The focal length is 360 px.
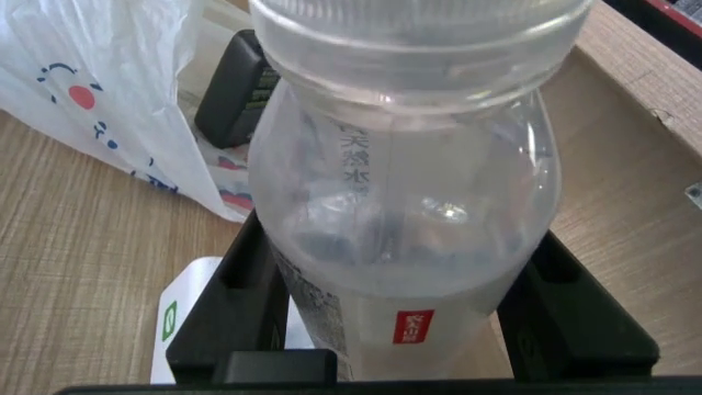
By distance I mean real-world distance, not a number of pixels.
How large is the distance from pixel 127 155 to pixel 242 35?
11.8 centimetres

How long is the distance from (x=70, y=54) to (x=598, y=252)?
0.431 metres

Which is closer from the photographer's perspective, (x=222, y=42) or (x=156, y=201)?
(x=156, y=201)

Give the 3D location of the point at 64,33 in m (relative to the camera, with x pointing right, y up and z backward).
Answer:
(-0.155, 0.088, -0.192)

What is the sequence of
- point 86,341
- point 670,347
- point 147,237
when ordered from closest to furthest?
point 86,341, point 147,237, point 670,347

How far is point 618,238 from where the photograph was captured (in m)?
0.306

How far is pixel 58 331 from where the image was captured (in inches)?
7.03

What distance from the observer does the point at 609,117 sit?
24.1cm

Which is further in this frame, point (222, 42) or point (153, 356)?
point (222, 42)

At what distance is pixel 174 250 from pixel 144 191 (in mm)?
50

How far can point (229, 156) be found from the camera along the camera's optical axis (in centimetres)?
31.9

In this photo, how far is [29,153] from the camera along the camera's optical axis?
0.222 meters

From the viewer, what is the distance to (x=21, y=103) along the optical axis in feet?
0.675

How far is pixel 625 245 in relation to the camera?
0.983 feet

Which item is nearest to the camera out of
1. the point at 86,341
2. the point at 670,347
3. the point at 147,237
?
the point at 86,341

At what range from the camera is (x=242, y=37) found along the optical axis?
0.264 meters

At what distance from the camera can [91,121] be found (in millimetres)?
218

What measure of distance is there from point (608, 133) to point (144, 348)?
12.97 inches

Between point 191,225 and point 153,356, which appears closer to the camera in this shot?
point 153,356

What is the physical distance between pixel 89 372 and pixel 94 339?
1.6 centimetres

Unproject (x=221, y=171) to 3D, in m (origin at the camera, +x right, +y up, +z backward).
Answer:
(-0.107, 0.020, -0.298)

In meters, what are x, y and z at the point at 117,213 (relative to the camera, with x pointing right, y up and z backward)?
(-0.151, -0.012, -0.232)
